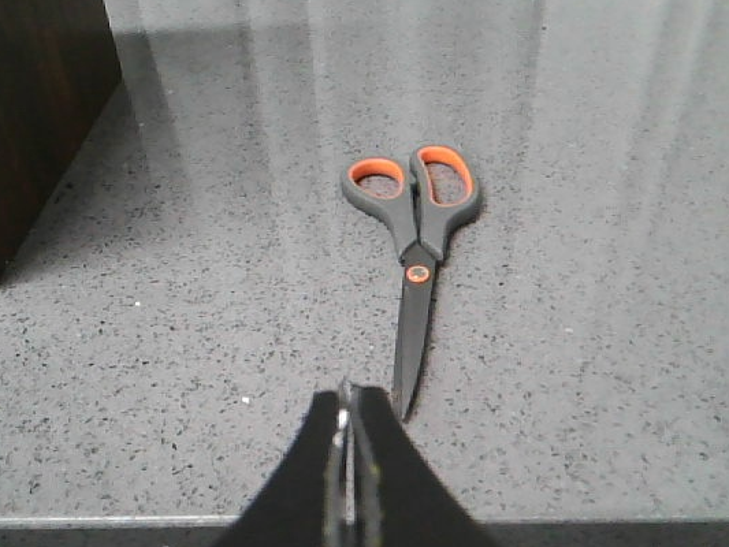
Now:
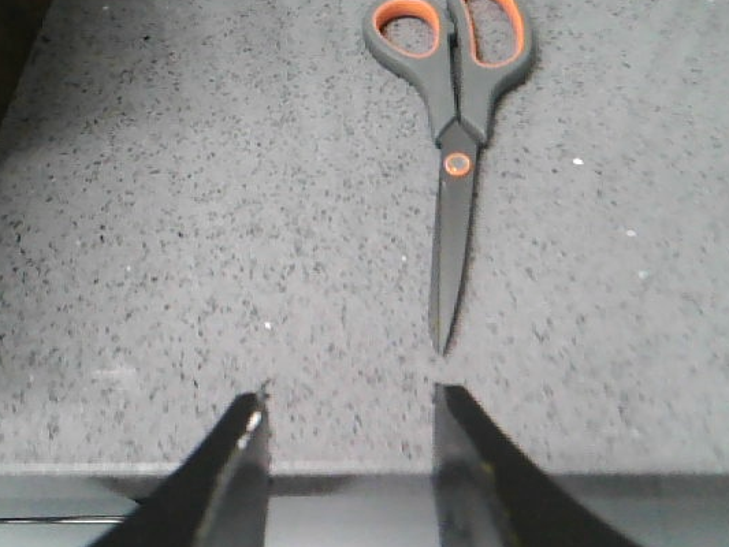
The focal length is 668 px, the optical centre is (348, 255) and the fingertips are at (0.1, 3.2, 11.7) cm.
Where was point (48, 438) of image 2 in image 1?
[28, 493]
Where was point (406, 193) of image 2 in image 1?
[375, 298]
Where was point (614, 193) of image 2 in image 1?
[553, 300]
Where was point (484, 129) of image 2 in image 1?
[441, 250]
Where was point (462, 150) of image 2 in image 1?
[422, 263]
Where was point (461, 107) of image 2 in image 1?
[421, 233]
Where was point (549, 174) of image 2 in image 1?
[496, 286]
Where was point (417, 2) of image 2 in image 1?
[385, 162]
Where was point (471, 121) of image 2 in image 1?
[429, 243]
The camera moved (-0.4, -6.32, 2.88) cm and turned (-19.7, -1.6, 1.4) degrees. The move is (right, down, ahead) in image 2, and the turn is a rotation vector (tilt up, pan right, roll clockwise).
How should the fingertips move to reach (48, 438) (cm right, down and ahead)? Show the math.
In image 1: (28, 493)
Lens distortion: small
With the camera's turn undone = (28, 493) rotated by (19.7, 1.6, -1.4) degrees = (72, 259)
Shift in y = 259 - 438 = -179 px
Pixels from centre = 259 - 255 = 4 px
Depth = (focal length * move down - pixels from centre * move ahead) / shift = (668 * (-6.32) - 4 * 2.88) / (-179) = (-4221.76 - 11.52) / (-179) = -4233.28 / (-179) = 23.6 cm
Right of the camera = (x - centre x) * depth / focal length = (48 - 348) * 23.6 / 668 = -10.6 cm
Down from the camera = (y - centre y) * depth / focal length = (438 - 255) * 23.6 / 668 = 6.5 cm
Offset = (right, down, depth) - fingertips = (-10.6, 6.5, 23.6) - (0.1, 3.2, 11.7) = (-10.7, 3.3, 11.9) cm
Between the fingers? no
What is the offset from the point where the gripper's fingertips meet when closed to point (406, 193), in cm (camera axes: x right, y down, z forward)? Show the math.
In image 1: (375, 298)
Lens distortion: small
With the camera's turn undone = (375, 298) rotated by (19.7, 1.6, -1.4) degrees = (393, 62)
Shift in y = 62 - 193 = -131 px
Pixels from centre = 62 - 255 = -193 px
Depth = (focal length * move down - pixels from centre * move ahead) / shift = (668 * (-6.32) - (-193) * 2.88) / (-131) = (-4221.76 - (-555.84)) / (-131) = -3665.92 / (-131) = 28.0 cm
Right of the camera = (x - centre x) * depth / focal length = (406 - 348) * 28.0 / 668 = 2.4 cm
Down from the camera = (y - centre y) * depth / focal length = (193 - 255) * 28.0 / 668 = -2.6 cm
Offset = (right, down, depth) - fingertips = (2.4, -2.6, 28.0) - (0.1, 3.2, 11.7) = (2.3, -5.8, 16.3) cm
Between the fingers? no
